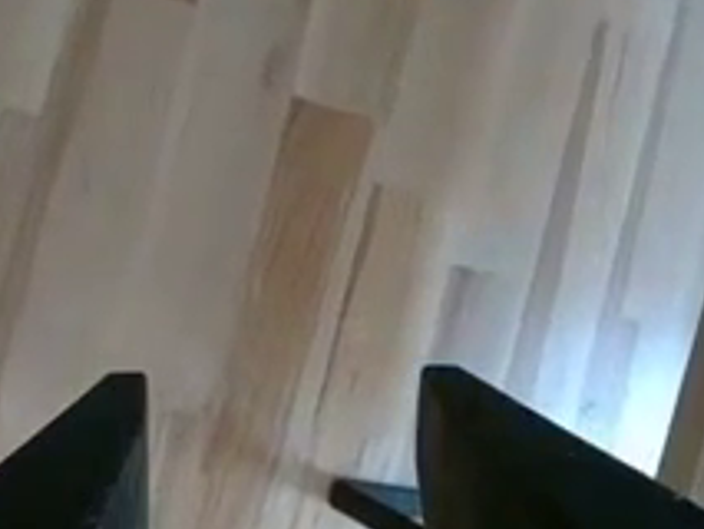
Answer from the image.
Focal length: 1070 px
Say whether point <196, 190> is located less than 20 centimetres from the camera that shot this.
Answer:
No
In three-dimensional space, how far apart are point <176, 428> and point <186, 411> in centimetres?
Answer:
Approx. 0.7 centimetres
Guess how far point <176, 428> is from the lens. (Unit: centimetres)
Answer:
Approx. 37.5 centimetres
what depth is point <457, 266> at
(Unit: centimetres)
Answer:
Approx. 43.8 centimetres
